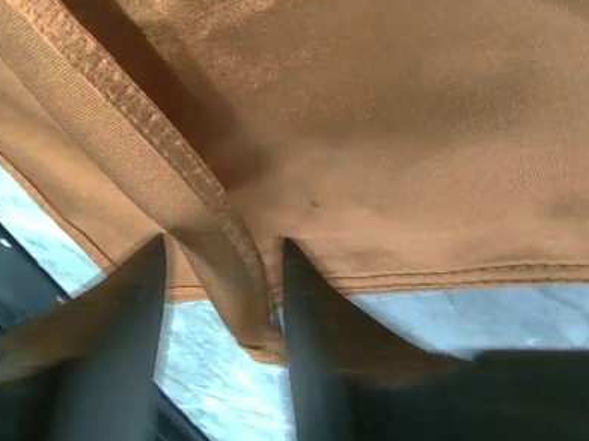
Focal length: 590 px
<question>Hey, is the cloth @ 405,45 within 0.13 metres of your fingertips right now?
Options: No | Yes</question>
<answer>Yes</answer>
